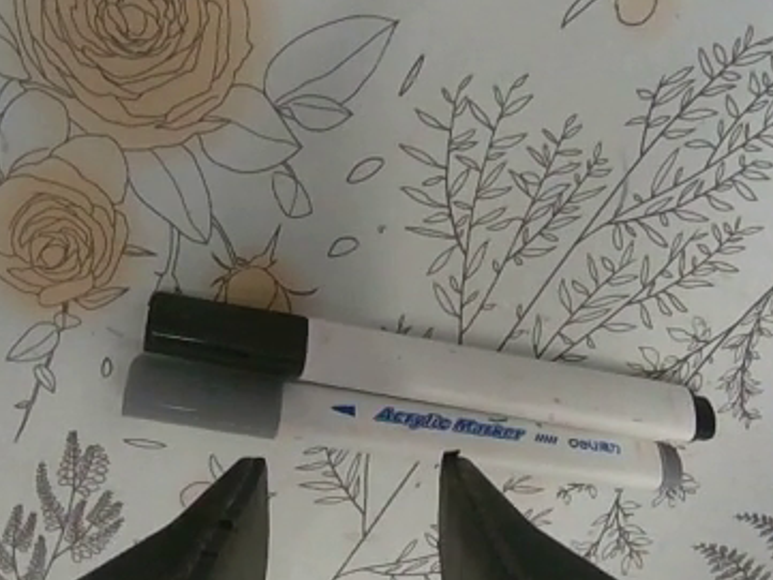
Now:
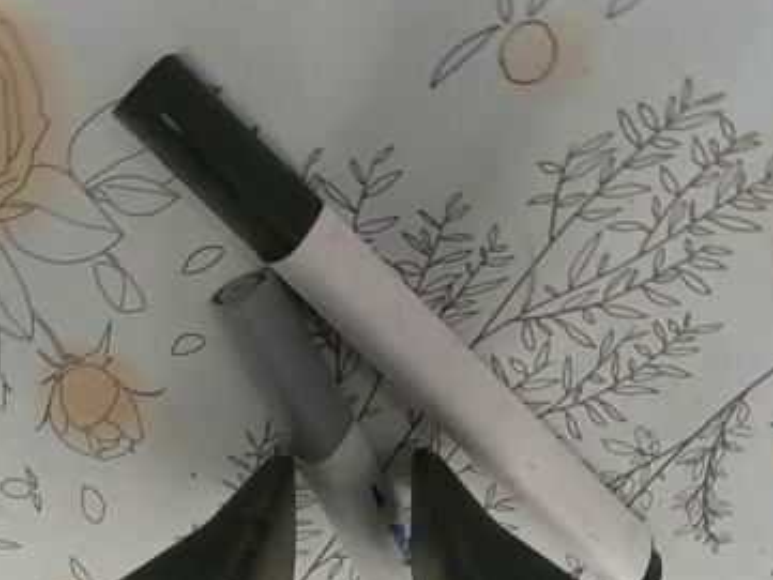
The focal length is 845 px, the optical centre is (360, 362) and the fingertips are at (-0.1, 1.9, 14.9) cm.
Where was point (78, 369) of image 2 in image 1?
[244, 270]
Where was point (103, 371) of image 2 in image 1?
[266, 272]
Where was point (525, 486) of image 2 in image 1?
[606, 373]
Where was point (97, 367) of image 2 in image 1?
[261, 268]
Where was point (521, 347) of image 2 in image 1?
[611, 247]
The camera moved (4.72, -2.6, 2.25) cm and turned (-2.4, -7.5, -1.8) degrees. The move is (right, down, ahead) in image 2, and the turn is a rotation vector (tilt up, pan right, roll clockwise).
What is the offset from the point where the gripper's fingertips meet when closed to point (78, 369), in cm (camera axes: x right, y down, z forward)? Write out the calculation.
In image 1: (244, 270)
Lens distortion: small
Corrected for the turn = (244, 270) rotated by (2.4, 7.5, 1.8) degrees = (358, 233)
Shift in x = 358 - 78 = 280 px
Pixels from centre = 358 - 360 = -2 px
Depth = (focal length · move right - pixels from centre · move ahead) / shift = (845 · 4.72 - (-2) · 2.25) / 280 = (3988.4 - (-4.5)) / 280 = 3992.9 / 280 = 14.3 cm
Right of the camera = (x - centre x) · depth / focal length = (78 - 360) · 14.3 / 845 = -4.8 cm
Down from the camera = (y - centre y) · depth / focal length = (369 - 362) · 14.3 / 845 = 0.1 cm
From the fingertips = (right, down, depth) - fingertips = (-4.8, 0.1, 14.3) - (-0.1, 1.9, 14.9) = (-4.7, -1.8, -0.6) cm
Between the fingers? maybe
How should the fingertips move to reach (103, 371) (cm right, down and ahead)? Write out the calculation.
In image 1: (266, 272)
Lens distortion: small
Corrected for the turn = (266, 272) rotated by (2.4, 7.5, 1.8) degrees = (380, 235)
Shift in x = 380 - 103 = 277 px
Pixels from centre = 380 - 360 = 20 px
Depth = (focal length · move right - pixels from centre · move ahead) / shift = (845 · 4.72 - 20 · 2.25) / 277 = (3988.4 - 45) / 277 = 3943.4 / 277 = 14.2 cm
Right of the camera = (x - centre x) · depth / focal length = (103 - 360) · 14.2 / 845 = -4.3 cm
Down from the camera = (y - centre y) · depth / focal length = (371 - 362) · 14.2 / 845 = 0.2 cm
From the fingertips = (right, down, depth) - fingertips = (-4.3, 0.2, 14.2) - (-0.1, 1.9, 14.9) = (-4.2, -1.7, -0.7) cm
Between the fingers? maybe
